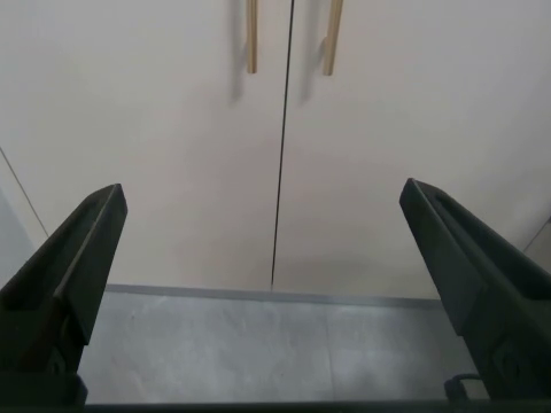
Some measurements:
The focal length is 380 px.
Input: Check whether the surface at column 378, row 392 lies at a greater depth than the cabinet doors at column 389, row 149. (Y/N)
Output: Y.
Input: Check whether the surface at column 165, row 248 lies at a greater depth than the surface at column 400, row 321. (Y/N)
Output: N.
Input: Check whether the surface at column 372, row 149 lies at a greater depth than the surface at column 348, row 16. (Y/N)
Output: Y.
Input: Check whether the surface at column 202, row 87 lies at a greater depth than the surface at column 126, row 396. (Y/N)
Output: N.
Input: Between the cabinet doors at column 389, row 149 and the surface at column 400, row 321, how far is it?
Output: 44.1 cm.
